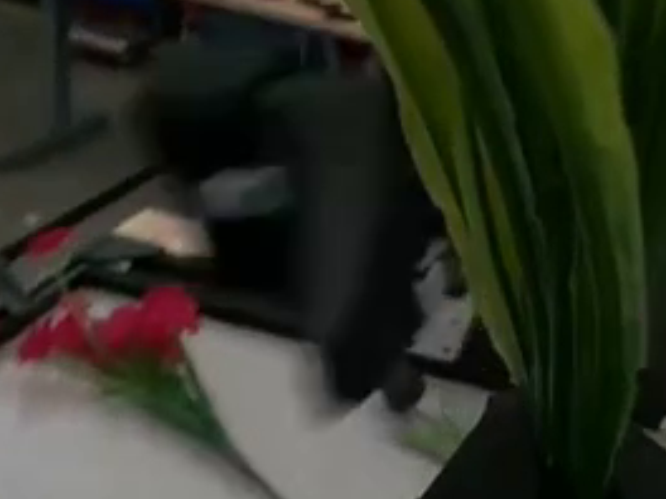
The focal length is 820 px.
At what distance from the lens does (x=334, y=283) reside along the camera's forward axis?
0.141 meters

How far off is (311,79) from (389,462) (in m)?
0.448

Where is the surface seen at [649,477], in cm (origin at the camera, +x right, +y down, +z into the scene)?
(3.1, 2.3, 7.6)

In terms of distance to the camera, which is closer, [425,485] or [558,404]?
[558,404]

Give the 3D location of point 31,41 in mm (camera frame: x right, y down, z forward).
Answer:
(-1566, -1097, 4788)

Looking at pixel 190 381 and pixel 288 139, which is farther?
pixel 190 381

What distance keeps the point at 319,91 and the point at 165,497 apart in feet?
1.360

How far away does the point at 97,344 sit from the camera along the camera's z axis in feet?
2.098

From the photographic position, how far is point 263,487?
54.6 cm

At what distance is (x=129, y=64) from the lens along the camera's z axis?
184.99 inches

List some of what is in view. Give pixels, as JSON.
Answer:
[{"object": "stems", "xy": [543, 144]}]

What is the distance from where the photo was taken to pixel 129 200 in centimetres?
315.4

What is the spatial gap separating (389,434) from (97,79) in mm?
4054

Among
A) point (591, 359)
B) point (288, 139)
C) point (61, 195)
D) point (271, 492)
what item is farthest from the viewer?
point (61, 195)

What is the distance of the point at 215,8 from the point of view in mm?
2844

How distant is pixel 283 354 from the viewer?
0.701 meters

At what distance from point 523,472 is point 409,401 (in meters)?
0.574

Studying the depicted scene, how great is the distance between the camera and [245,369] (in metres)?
0.675
